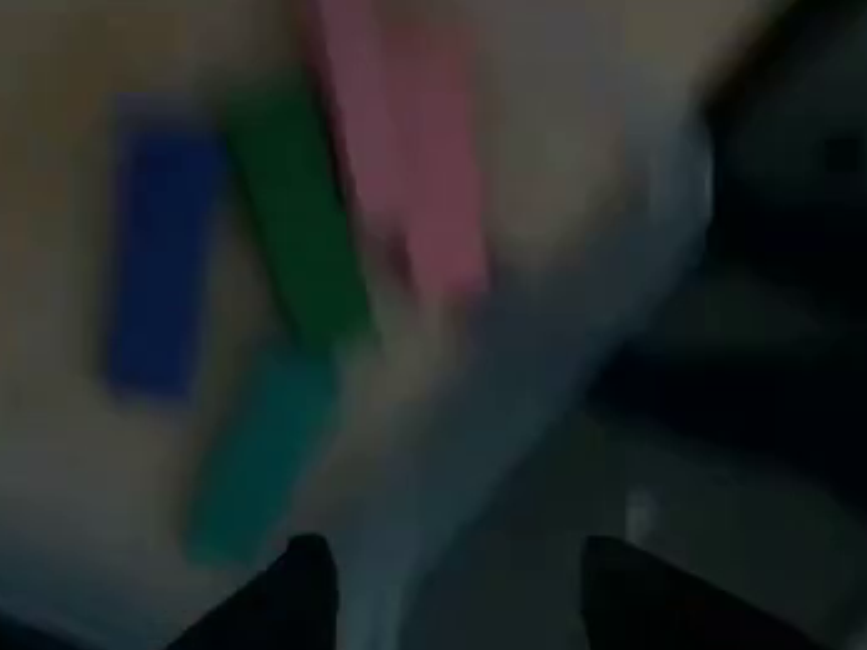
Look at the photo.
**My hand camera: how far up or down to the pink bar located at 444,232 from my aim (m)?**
Up: 0.030 m

